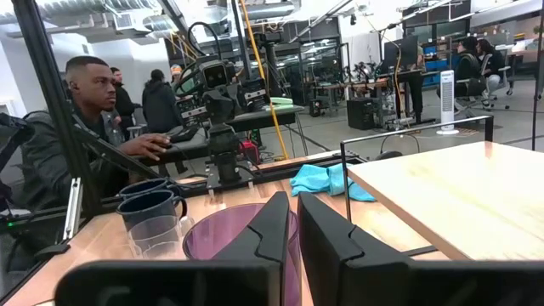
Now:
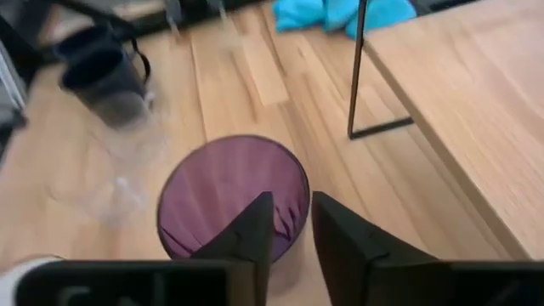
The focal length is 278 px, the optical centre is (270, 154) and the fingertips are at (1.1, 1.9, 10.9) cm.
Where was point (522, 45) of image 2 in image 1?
[454, 167]
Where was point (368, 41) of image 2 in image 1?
[350, 170]
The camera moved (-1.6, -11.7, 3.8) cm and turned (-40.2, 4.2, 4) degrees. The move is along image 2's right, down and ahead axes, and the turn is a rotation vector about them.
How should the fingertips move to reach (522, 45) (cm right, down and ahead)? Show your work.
Match in image 1: (454, 167)
Lens distortion: small
Without the rotation = (454, 167) rotated by (40.2, -4.2, -4) degrees = (463, -71)
Parallax in y = -71 - 45 = -116 px
Pixels from centre = -71 - 154 = -225 px
Depth = (focal length * move down - pixels from centre * move ahead) / parallax = (278 * (-11.7) - (-225) * 3.8) / (-116) = (-3252.6 - (-855)) / (-116) = -2397.6 / (-116) = 20.7 cm
Right of the camera ≈ 19.0 cm
Down from the camera ≈ -8.3 cm
From the fingertips = (right, down, depth) - fingertips = (19.0, -8.3, 20.7) - (1.1, 1.9, 10.9) = (17.9, -10.2, 9.8) cm
Between the fingers? no
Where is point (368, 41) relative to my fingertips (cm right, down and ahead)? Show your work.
Match in image 1: (350, 170)
Lens distortion: small
Without the rotation = (350, 170) rotated by (40.2, -4.2, -4) degrees = (338, -60)
Parallax in y = -60 - 41 = -101 px
Pixels from centre = -60 - 154 = -214 px
Depth = (focal length * move down - pixels from centre * move ahead) / parallax = (278 * (-11.7) - (-214) * 3.8) / (-101) = (-3252.6 - (-813.2)) / (-101) = -2439.4 / (-101) = 24.2 cm
Right of the camera ≈ 8.6 cm
Down from the camera ≈ -10.0 cm
From the fingertips = (right, down, depth) - fingertips = (8.6, -10.0, 24.2) - (1.1, 1.9, 10.9) = (7.5, -11.9, 13.3) cm
Between the fingers? no
